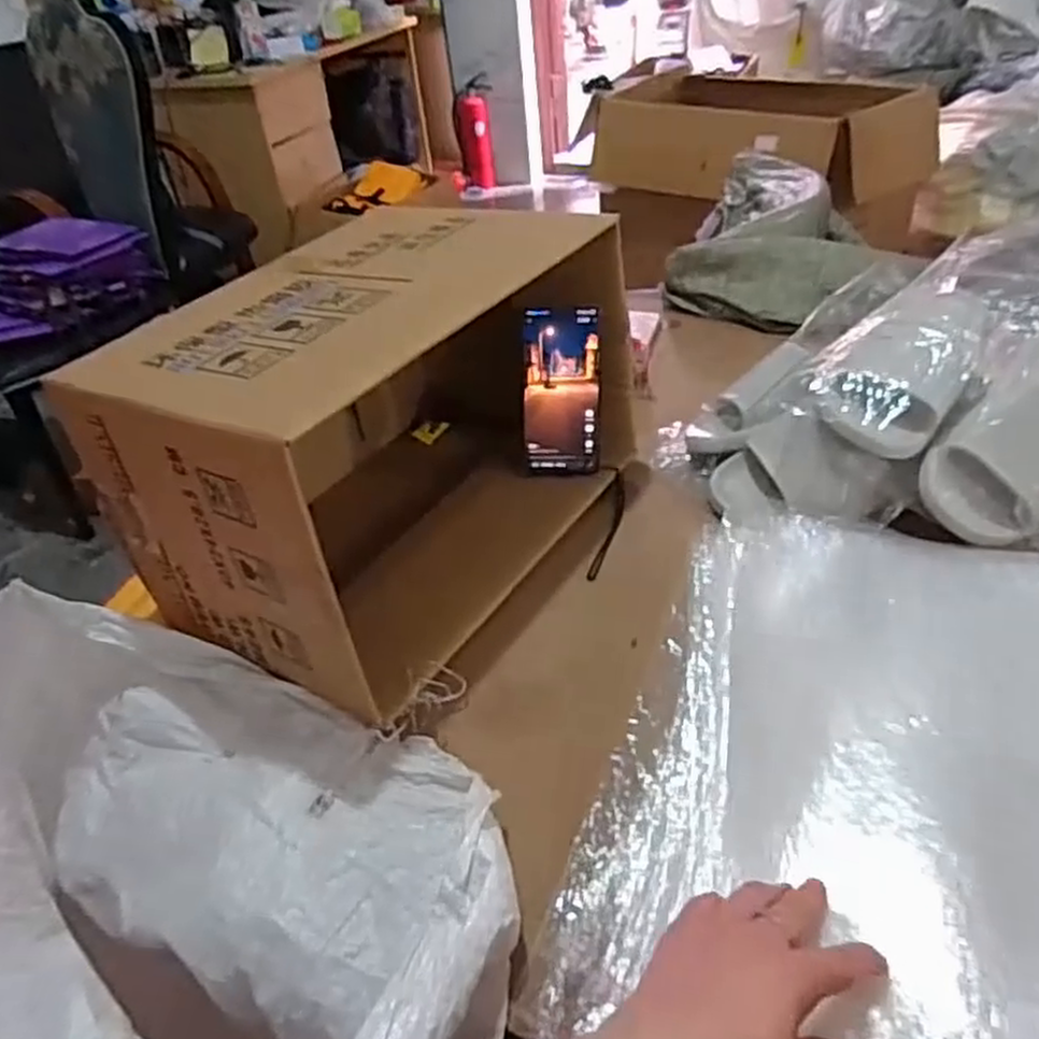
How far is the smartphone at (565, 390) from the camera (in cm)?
76.2
